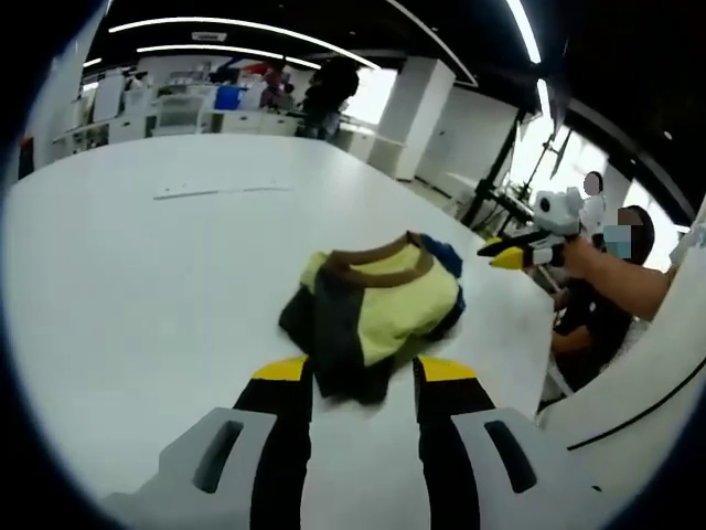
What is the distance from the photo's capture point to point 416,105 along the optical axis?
3410 millimetres

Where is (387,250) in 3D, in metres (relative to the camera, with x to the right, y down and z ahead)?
(0.030, -0.013, 0.275)

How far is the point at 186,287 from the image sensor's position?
0.185 metres

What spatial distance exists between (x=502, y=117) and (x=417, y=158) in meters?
2.039

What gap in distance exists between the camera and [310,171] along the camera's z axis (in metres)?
0.583

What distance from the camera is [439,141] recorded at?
14.262ft

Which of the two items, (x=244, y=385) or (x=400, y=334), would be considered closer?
(x=244, y=385)

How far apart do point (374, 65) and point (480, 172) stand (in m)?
3.635

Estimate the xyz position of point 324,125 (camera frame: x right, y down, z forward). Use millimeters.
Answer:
(-355, -1292, 1946)

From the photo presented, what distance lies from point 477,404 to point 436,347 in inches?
7.16

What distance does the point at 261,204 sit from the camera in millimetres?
360

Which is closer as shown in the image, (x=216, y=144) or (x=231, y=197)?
(x=231, y=197)

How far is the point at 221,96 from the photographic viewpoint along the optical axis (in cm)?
148.9

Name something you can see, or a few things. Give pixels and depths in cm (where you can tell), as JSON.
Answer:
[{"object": "crumpled garment", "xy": [375, 304], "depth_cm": 21.5}, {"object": "white table", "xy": [166, 287], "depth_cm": 17.3}, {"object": "seated person", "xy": [601, 298]}]

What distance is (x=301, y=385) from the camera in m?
0.083

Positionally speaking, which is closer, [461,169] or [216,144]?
[216,144]

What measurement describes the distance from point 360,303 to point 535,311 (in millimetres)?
412

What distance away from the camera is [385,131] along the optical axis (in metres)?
3.992
